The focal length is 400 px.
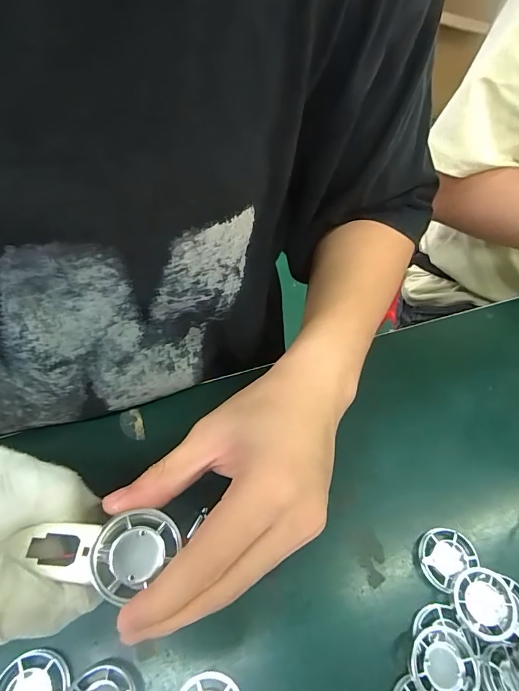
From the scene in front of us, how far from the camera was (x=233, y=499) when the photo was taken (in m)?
0.166

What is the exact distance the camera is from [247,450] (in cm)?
17.9

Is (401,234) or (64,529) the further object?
(401,234)

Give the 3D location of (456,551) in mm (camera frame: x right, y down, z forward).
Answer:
(134, 141, 265)

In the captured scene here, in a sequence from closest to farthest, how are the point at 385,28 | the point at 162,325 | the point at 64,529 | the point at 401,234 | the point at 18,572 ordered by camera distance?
the point at 18,572 < the point at 64,529 < the point at 385,28 < the point at 162,325 < the point at 401,234

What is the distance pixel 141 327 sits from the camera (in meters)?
0.272

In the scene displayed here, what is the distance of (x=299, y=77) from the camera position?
200 mm

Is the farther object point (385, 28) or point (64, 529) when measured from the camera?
point (385, 28)

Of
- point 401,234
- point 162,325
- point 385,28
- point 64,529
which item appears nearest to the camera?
point 64,529

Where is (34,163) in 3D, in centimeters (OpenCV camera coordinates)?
(-9.1, -7.4, 16.6)

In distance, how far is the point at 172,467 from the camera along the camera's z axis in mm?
191

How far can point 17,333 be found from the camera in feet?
0.701

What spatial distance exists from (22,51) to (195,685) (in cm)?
30.1

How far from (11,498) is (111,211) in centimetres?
13.4

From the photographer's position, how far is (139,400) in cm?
29.9

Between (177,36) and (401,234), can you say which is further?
(401,234)

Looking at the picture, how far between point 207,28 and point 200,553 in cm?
21.0

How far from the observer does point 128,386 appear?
28.5cm

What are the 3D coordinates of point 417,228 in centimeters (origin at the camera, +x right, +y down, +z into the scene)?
(13.1, -9.6, 33.1)

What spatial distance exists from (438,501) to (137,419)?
0.772 feet

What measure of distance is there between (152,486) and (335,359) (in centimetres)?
12.5

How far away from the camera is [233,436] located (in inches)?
7.48

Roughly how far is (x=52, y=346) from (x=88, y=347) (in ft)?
0.077
